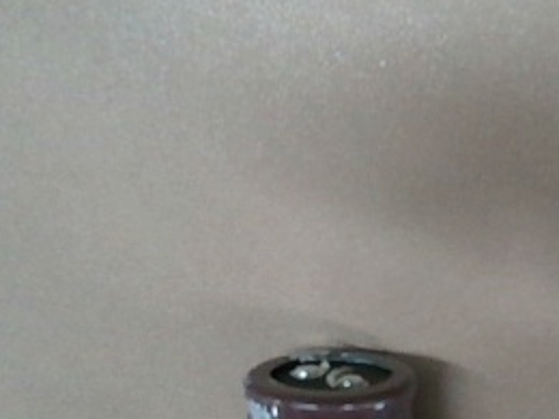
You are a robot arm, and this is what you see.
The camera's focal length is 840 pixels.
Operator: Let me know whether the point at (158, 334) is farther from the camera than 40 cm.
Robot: no
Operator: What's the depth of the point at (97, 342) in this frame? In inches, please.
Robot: 6.9 in
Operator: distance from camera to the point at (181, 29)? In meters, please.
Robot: 0.159 m
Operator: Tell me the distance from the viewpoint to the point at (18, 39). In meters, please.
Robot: 0.170 m
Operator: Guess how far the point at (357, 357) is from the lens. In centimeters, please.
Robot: 15.3 cm
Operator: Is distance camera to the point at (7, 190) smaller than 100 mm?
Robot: no
